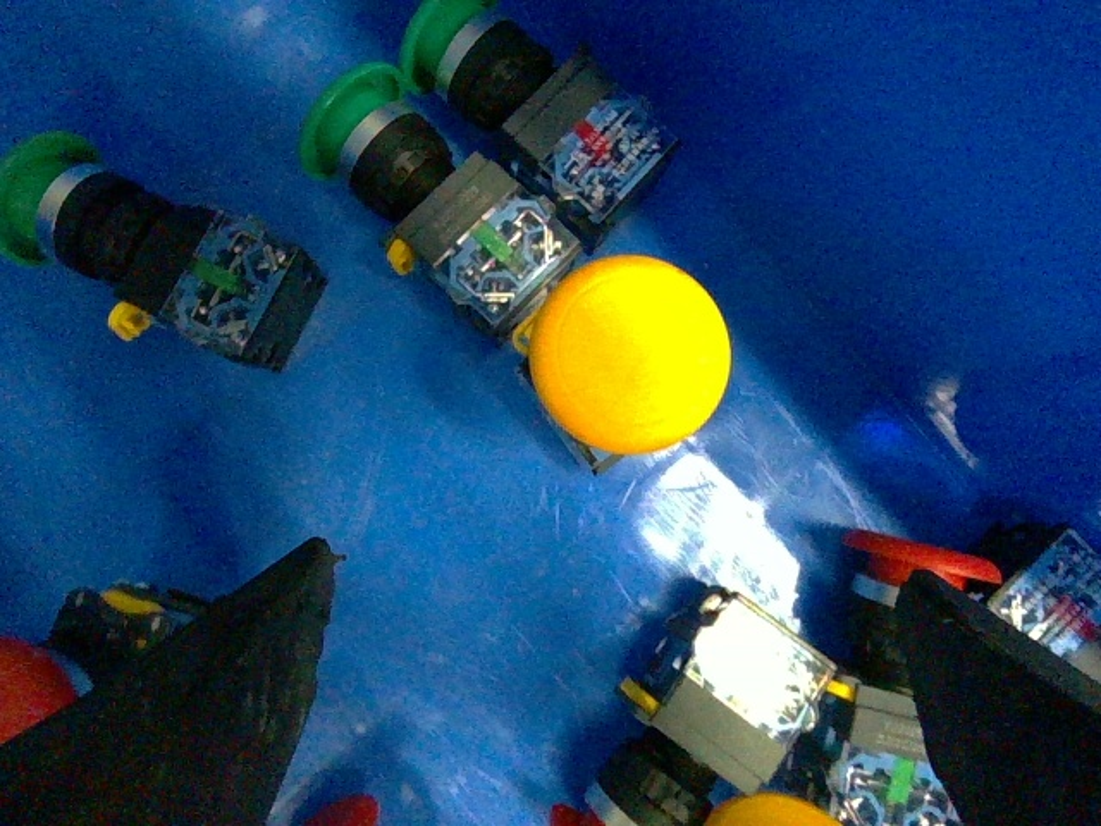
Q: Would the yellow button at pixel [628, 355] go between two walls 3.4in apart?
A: Yes
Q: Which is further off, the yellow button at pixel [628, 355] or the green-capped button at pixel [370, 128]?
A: The green-capped button
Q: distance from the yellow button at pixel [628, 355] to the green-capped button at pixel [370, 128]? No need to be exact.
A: 4in
